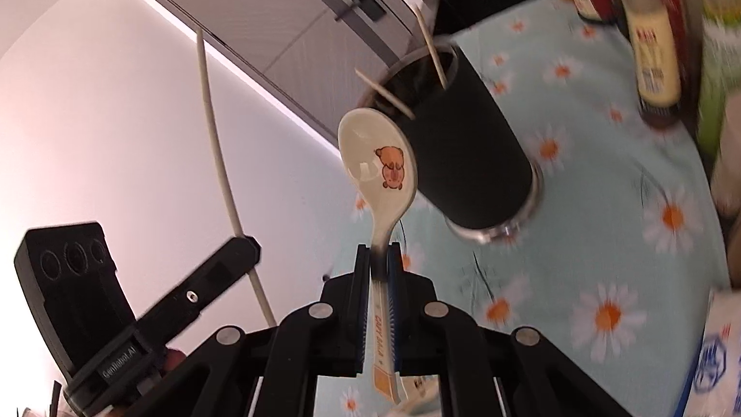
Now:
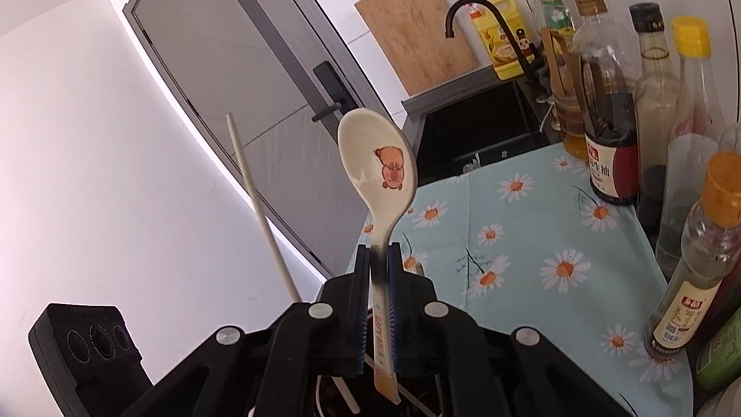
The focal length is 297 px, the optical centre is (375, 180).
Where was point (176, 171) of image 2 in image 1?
[213, 98]
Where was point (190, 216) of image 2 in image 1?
[233, 135]
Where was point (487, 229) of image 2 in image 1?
[495, 56]
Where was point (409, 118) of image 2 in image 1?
[424, 3]
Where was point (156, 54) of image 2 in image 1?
[172, 3]
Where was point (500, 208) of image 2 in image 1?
[505, 42]
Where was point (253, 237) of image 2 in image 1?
[295, 145]
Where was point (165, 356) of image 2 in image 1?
hidden
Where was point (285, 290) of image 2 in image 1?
[332, 191]
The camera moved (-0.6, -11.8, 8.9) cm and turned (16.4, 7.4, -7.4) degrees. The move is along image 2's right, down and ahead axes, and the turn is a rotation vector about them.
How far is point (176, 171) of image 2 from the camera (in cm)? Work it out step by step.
In image 1: (213, 98)
Lens distortion: too large to triangulate
Estimated depth ≈ 122.3 cm
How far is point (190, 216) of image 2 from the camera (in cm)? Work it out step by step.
In image 1: (233, 135)
Lens distortion: too large to triangulate
Estimated depth ≈ 123.8 cm
